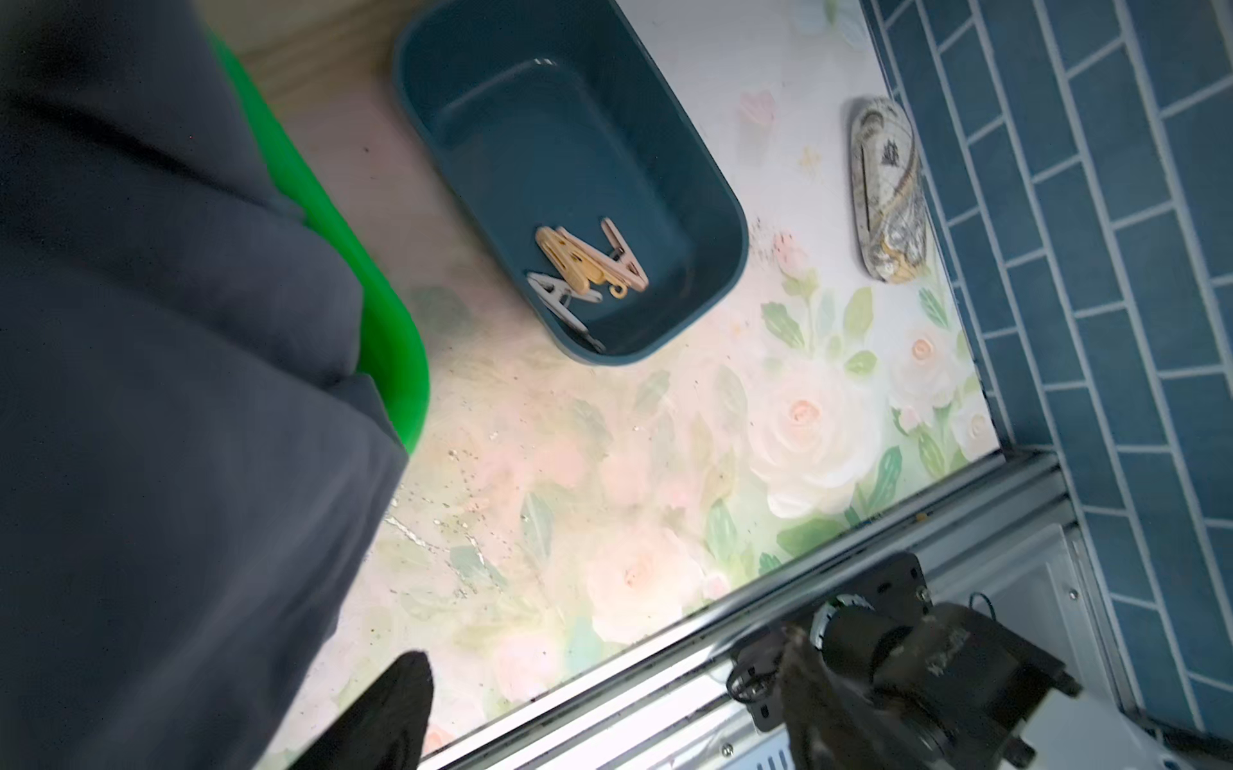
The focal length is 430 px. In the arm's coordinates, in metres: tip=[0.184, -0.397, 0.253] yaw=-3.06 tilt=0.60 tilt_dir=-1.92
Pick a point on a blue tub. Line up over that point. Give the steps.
Blue tub: pixel (707, 199)
Spot straight below the gripper: (516, 508)
Gap right in the picture ~ 0.134 m
Gap up in the picture ~ 0.216 m
Picture right, in the arm's axes = (cos(yaw), sin(yaw)) = (cos(-3.06), sin(-3.06)) = (-0.997, -0.082)
Picture up, in the arm's axes = (-sin(yaw), cos(yaw)) = (0.082, -0.997)
Move = gap right * picture right + gap up * picture up = 0.134 * (-0.997, -0.082) + 0.216 * (0.082, -0.997) = (-0.116, -0.226) m
New position = tip + move = (0.184, -0.397) + (-0.116, -0.226) = (0.068, -0.623) m
Distance to move = sqrt((-0.116)**2 + (-0.226)**2) = 0.254 m
Lined up already (within 0.02 m)? 0.254 >= 0.02, so no
